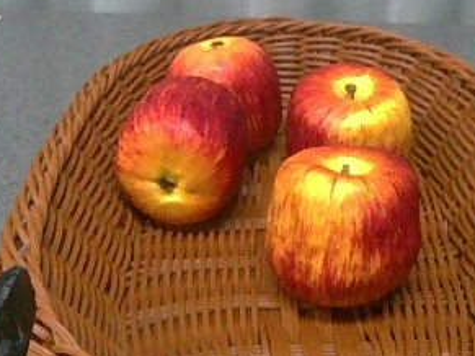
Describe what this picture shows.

Four shiny red and yellow apples sit in a brown woven basket on a grey surface, with part of a dark object at the lower left edge.

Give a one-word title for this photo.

Apples

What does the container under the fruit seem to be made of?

Woven wicker or rattan

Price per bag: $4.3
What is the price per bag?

$4.3

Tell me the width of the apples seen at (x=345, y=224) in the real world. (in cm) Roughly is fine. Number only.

6

